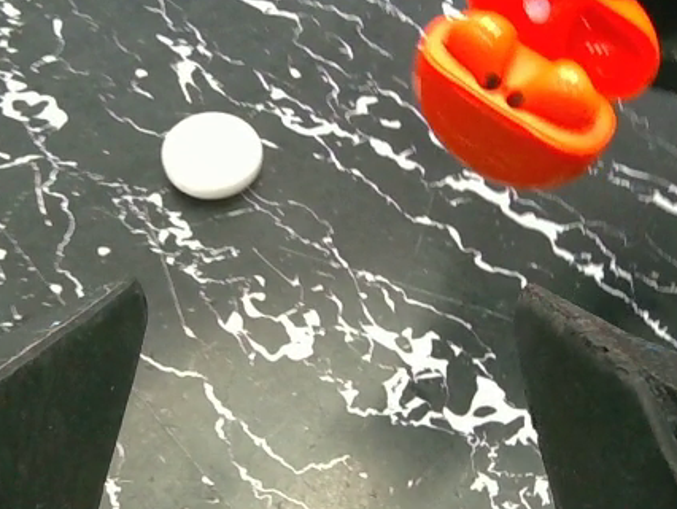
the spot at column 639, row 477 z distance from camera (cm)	9.0
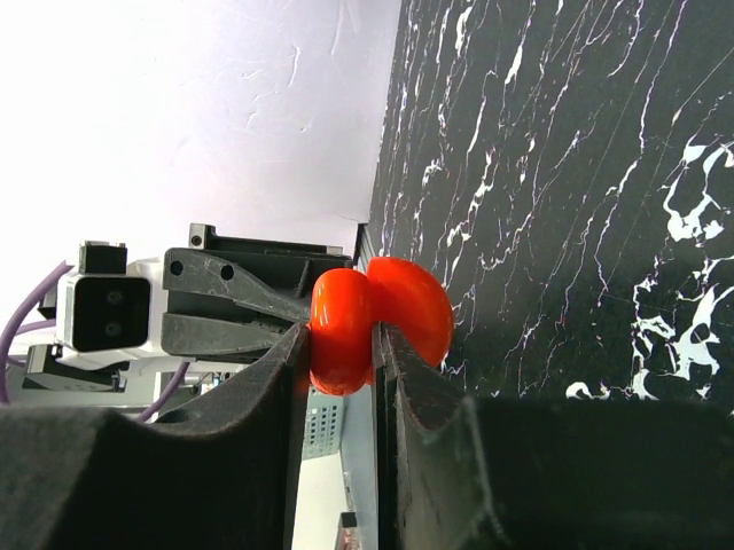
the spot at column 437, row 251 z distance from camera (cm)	46.8
